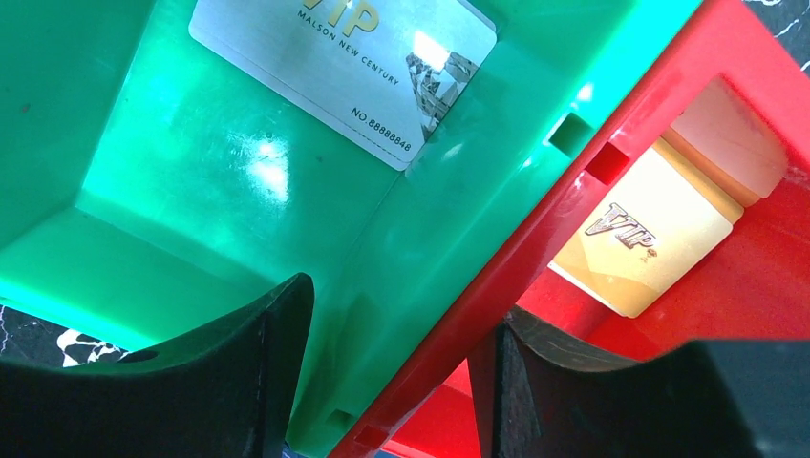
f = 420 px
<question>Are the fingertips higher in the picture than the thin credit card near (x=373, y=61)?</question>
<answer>No.</answer>
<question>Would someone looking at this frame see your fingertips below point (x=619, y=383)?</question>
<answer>No.</answer>
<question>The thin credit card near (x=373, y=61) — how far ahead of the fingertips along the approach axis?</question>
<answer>~5.3 centimetres.</answer>
